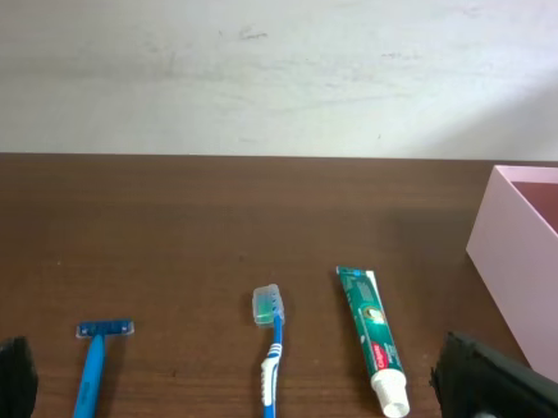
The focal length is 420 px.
further back: the surface at (x=458, y=393) or the surface at (x=159, y=191)	The surface at (x=159, y=191)
depth of the surface at (x=115, y=201)	495 millimetres
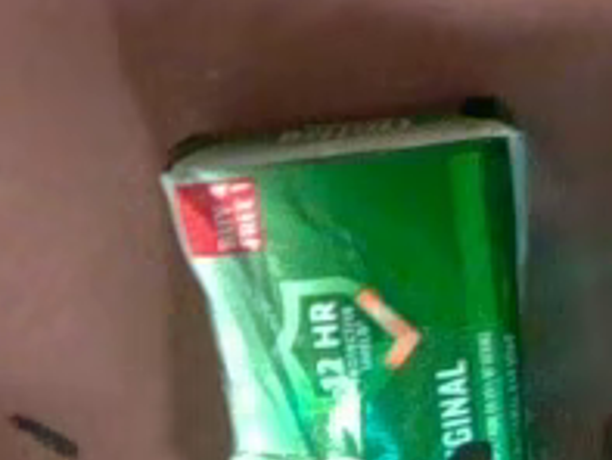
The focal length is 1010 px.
further back: the surface at (x=424, y=427) or the surface at (x=4, y=188)	The surface at (x=4, y=188)
depth of the surface at (x=278, y=116)	181 millimetres
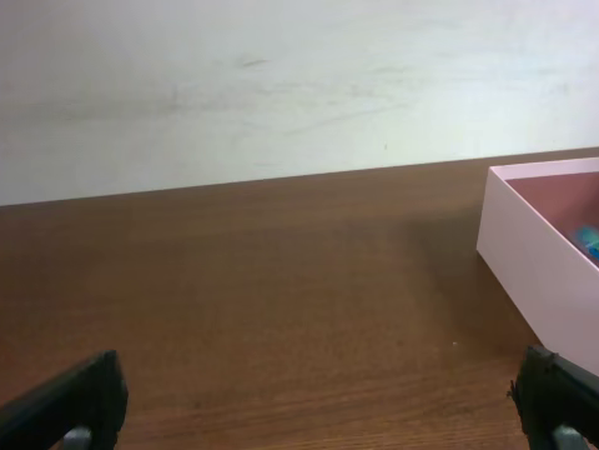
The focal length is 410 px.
further back: the surface at (x=187, y=55) or the surface at (x=355, y=373)	The surface at (x=187, y=55)
depth of the surface at (x=357, y=354)	318 millimetres
